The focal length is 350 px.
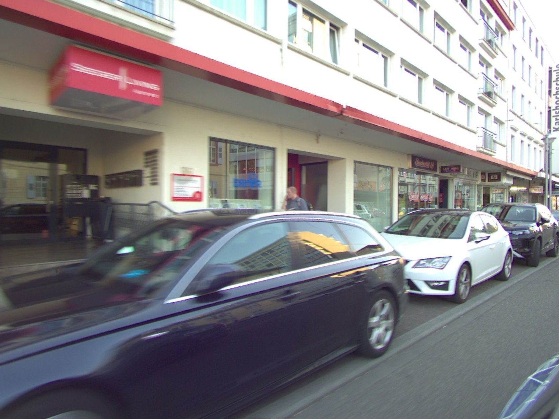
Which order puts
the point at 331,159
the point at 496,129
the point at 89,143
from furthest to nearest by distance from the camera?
the point at 496,129, the point at 331,159, the point at 89,143

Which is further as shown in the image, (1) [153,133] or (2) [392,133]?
(2) [392,133]

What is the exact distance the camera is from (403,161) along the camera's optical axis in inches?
517

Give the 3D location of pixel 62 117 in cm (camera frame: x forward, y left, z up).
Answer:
(531, 345, 141)

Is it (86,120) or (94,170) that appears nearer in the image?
(86,120)

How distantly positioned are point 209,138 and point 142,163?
150cm

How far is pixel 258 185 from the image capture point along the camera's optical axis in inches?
327

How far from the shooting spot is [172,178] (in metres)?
6.51

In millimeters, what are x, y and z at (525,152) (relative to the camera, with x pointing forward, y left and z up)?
(27144, -18499, 4123)

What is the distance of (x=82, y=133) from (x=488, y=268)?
9462 millimetres

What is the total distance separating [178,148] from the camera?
6.61 m

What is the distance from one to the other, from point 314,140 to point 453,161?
9807 millimetres

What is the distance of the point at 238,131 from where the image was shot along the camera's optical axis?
25.0ft

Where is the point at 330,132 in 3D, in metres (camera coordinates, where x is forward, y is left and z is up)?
(9.81, -1.41, 2.10)

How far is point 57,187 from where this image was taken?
8245 mm

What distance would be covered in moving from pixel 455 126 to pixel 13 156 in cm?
1884

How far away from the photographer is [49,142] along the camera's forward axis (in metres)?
8.07

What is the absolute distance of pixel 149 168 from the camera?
685cm

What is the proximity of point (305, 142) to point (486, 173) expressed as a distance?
14780 millimetres

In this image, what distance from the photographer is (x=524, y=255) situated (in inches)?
358

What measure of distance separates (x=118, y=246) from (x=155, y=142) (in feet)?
13.3

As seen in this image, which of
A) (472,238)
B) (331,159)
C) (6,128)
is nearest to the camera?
(472,238)

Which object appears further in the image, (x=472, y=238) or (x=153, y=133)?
(x=153, y=133)
